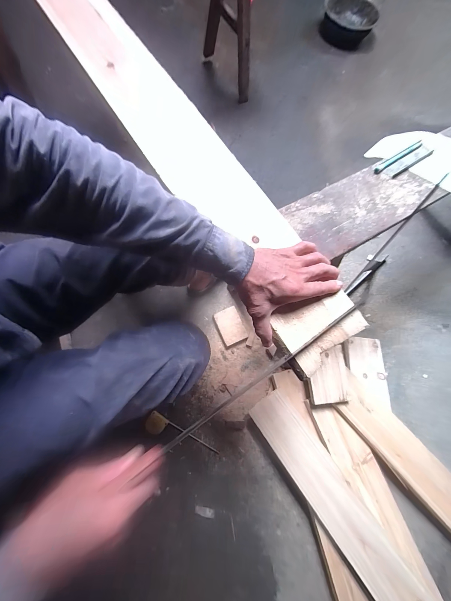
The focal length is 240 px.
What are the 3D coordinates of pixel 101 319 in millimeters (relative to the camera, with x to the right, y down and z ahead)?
(-406, 61, 789)

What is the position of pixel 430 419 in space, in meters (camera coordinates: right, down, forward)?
(0.683, 0.395, 0.804)

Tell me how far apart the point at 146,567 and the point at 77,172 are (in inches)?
35.93

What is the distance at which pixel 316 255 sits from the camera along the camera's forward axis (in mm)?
363

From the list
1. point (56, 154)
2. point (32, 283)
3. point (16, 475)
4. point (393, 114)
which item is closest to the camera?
point (56, 154)

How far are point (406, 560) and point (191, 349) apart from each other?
811 millimetres

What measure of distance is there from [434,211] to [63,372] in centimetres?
149.9

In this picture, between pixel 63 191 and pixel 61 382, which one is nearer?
pixel 63 191

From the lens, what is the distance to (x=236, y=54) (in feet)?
3.71

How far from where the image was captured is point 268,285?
32.0 centimetres

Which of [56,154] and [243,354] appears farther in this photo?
[243,354]

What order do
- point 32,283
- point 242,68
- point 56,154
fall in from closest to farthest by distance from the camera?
point 56,154, point 32,283, point 242,68

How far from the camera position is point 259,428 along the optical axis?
0.73 m

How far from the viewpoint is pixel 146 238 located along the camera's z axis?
0.924ft

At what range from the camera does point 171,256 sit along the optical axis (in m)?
0.32

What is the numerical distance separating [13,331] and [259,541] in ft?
2.68

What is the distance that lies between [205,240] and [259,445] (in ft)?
2.31

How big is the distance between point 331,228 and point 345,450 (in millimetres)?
648

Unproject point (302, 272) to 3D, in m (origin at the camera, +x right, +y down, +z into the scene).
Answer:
(0.110, -0.040, 0.344)

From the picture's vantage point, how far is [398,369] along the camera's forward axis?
2.777 ft

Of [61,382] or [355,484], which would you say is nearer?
[61,382]

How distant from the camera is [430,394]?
0.83 meters

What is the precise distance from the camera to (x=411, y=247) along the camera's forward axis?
3.411ft
